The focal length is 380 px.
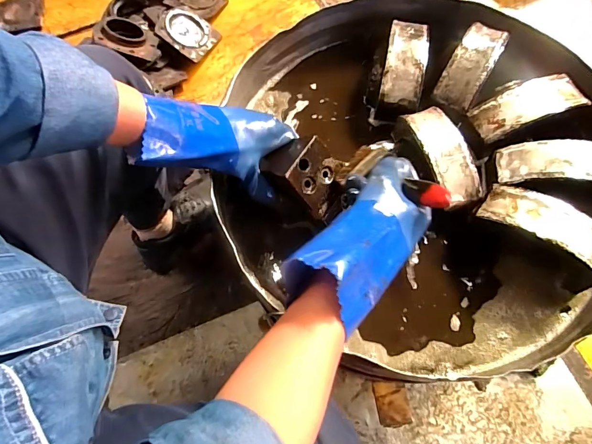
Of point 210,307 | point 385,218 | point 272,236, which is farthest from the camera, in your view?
point 210,307

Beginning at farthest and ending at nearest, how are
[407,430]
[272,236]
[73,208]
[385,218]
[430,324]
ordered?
[407,430] > [272,236] > [430,324] > [73,208] > [385,218]

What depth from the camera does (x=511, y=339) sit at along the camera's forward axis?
0.505 m

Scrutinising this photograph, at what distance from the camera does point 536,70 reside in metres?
0.593

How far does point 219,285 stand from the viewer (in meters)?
0.856

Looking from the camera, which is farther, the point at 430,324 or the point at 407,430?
the point at 407,430

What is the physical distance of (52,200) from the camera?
1.486 ft

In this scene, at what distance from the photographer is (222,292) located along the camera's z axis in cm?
84.8

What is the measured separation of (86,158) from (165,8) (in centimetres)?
96.4

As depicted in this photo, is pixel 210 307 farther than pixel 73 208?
Yes

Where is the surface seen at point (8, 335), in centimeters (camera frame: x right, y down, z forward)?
(-17.8, 7.0, 23.5)

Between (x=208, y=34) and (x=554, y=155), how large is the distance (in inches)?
40.59

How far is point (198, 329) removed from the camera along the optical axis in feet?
2.682

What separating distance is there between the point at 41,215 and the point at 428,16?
0.662 m

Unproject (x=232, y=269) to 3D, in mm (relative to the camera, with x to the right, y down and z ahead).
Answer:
(-144, 107, 862)

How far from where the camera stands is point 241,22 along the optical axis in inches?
49.24

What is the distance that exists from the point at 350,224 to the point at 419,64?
36.7 cm

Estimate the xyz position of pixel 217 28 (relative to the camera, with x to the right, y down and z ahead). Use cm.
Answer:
(-25.1, -61.9, 122.2)

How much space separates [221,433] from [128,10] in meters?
1.423

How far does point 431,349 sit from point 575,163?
315mm

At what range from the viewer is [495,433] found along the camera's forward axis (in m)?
0.737

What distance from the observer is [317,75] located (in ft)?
2.224

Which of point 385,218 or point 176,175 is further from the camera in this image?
point 176,175
